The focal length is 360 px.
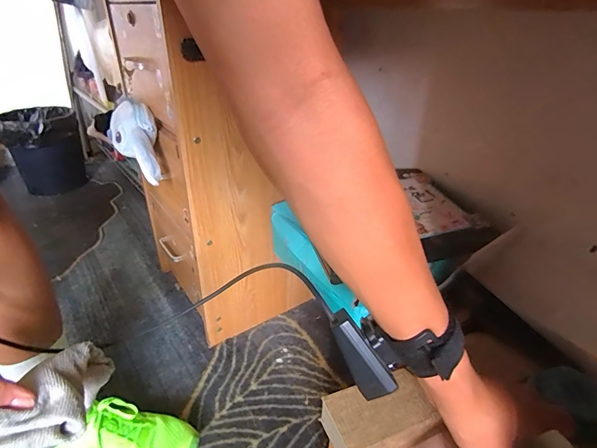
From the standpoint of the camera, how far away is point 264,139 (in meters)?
0.200

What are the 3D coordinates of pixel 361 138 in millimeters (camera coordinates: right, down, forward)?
(34, -47, 199)

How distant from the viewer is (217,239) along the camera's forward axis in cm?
67.5

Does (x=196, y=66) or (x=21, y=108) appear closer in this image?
(x=196, y=66)

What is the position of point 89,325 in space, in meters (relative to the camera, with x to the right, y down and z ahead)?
(-0.481, 0.235, 0.834)

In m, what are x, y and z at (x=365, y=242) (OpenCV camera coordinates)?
(0.041, 0.011, 0.222)

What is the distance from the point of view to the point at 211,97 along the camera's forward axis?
1.806 feet

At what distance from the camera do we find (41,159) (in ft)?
4.562

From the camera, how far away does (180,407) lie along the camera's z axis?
0.663 metres

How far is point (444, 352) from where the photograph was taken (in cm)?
24.3

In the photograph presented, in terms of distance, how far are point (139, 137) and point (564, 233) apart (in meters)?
0.725

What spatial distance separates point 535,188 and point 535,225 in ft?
0.218

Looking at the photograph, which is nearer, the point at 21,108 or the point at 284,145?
the point at 284,145

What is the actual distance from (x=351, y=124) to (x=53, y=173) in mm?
1563

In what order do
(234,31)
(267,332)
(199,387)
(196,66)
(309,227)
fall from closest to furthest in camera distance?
(234,31) → (309,227) → (196,66) → (199,387) → (267,332)

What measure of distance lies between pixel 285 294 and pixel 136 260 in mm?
490

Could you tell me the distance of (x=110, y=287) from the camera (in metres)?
0.953

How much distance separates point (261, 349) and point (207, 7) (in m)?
0.724

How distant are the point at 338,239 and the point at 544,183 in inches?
22.05

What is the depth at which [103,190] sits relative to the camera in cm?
152.6

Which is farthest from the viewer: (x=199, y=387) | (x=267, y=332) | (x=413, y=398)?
(x=267, y=332)

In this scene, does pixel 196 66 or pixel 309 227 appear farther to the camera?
pixel 196 66

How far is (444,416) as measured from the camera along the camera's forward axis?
0.901 ft
